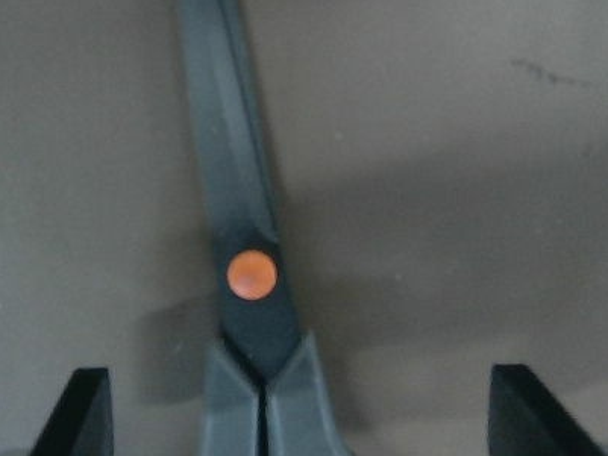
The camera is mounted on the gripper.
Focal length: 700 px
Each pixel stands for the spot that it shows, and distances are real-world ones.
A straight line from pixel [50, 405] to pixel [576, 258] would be 5.1 inches long.
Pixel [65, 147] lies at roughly 6.1 inches from the camera.
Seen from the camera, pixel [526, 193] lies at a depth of 6.5 inches.
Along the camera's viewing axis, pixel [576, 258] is 6.7 inches out.
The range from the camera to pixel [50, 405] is 6.6 inches.
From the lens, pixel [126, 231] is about 6.3 inches away.
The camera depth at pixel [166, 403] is 6.7 inches.
